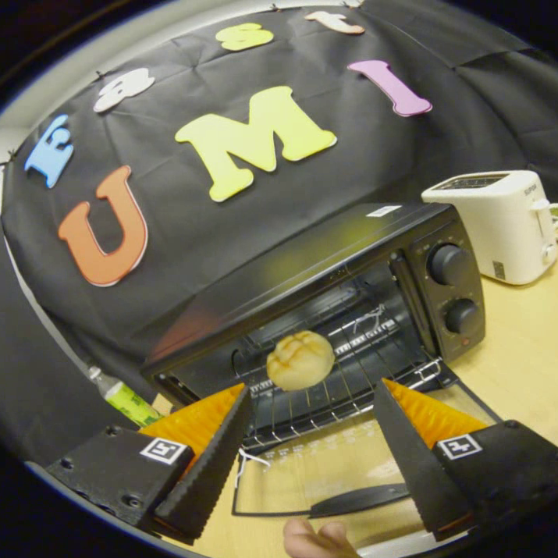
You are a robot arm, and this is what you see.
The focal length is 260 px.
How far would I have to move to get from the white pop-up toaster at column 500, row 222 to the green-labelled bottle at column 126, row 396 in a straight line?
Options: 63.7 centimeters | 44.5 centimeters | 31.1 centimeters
63.7 centimeters
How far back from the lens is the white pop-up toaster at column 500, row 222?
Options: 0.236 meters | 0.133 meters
0.236 meters
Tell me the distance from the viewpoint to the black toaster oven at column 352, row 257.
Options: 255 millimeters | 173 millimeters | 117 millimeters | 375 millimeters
173 millimeters
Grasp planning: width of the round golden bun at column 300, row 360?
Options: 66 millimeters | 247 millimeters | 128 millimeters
66 millimeters
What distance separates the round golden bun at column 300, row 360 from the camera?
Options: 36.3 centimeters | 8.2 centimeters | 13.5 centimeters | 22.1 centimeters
22.1 centimeters
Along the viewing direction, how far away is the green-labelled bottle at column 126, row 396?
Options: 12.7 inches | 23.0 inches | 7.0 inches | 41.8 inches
12.7 inches
